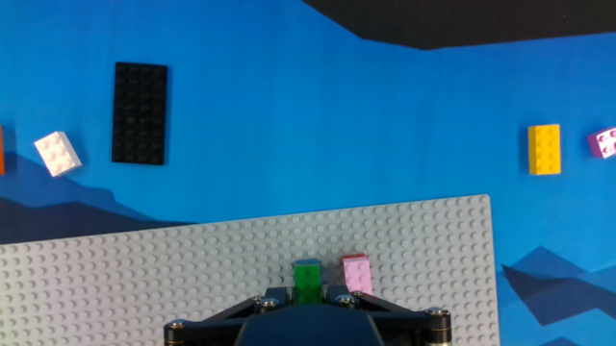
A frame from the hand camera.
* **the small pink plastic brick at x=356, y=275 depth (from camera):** 279mm.
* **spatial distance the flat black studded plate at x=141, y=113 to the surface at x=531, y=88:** 259mm.
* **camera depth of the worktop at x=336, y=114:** 290mm.
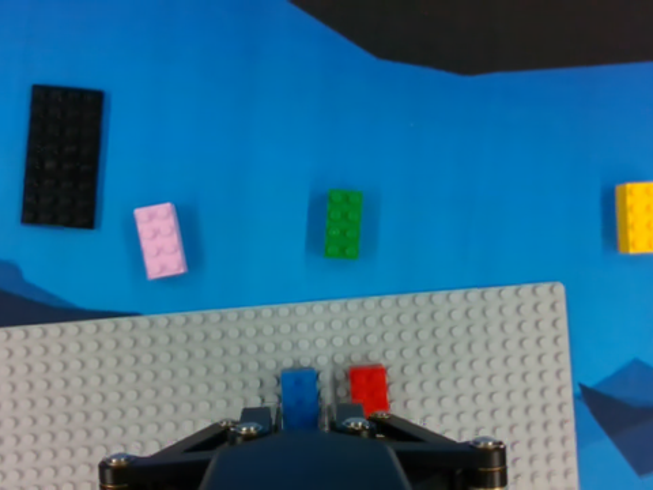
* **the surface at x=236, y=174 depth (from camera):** 283mm.
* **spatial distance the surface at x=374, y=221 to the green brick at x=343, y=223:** 17mm.
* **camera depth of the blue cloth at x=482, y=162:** 290mm.
